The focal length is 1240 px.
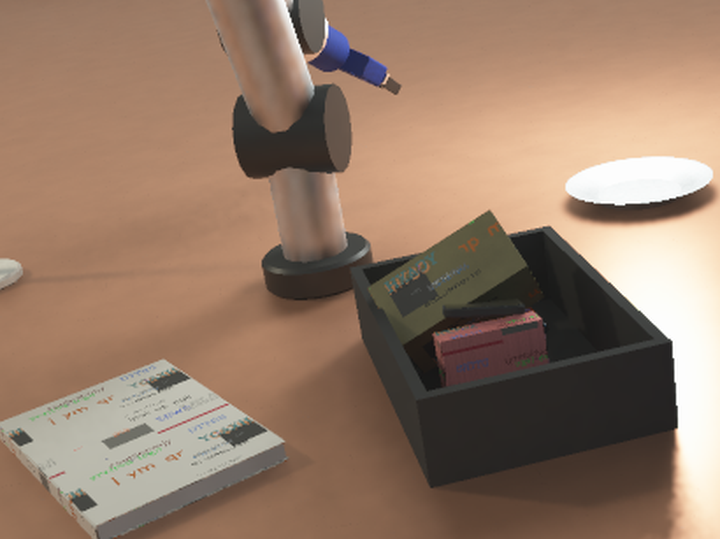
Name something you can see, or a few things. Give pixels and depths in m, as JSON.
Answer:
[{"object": "box", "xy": [453, 280], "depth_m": 1.064}, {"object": "plate", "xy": [640, 181], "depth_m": 1.507}]

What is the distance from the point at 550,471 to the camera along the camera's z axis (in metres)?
0.926

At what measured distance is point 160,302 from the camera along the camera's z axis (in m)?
1.393

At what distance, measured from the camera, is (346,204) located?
1.622m

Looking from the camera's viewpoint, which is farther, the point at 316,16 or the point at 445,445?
the point at 316,16

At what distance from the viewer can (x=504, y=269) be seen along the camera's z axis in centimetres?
105.0

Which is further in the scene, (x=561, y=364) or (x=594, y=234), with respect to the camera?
(x=594, y=234)

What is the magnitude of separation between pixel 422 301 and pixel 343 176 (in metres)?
0.701

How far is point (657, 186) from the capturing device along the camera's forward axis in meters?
1.479

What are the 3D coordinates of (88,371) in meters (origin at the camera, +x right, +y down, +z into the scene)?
(-0.269, 0.101, 1.246)

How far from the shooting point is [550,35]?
95.75 inches

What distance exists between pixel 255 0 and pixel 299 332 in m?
0.326

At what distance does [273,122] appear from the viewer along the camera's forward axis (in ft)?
4.169

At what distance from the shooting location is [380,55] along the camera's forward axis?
8.242ft

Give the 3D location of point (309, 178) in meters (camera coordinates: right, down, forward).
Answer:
(-0.052, -0.096, 1.306)

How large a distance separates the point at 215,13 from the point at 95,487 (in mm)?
470

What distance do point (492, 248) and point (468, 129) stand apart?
32.99 inches
